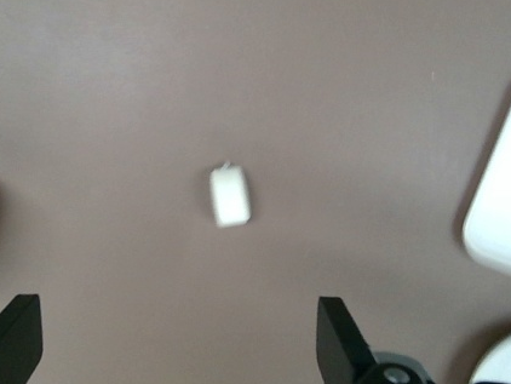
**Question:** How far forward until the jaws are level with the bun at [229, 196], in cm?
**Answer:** About 34.9 centimetres.

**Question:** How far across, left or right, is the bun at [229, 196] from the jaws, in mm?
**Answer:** 33 millimetres right.

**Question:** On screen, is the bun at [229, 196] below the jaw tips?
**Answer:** No.

